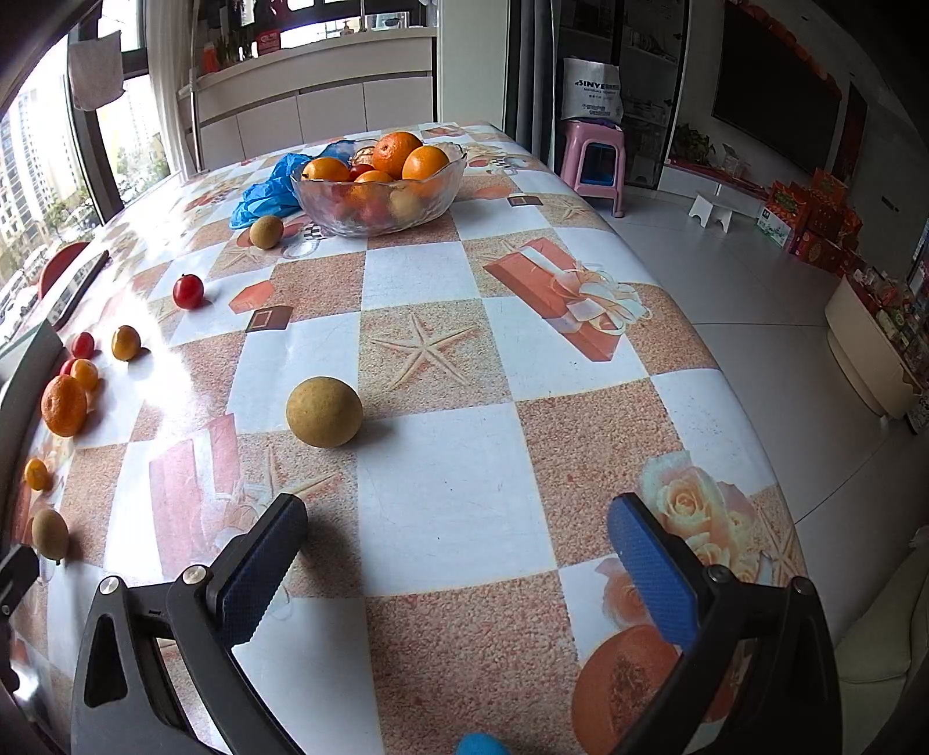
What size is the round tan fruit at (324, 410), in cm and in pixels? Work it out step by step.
Actual size: about 2.5 cm
Edge pixels: (324, 377), (324, 447)
Size in pixels = 447 - 377 = 70 px
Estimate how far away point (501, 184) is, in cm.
27.4
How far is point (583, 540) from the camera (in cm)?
10.6
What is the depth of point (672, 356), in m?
0.15
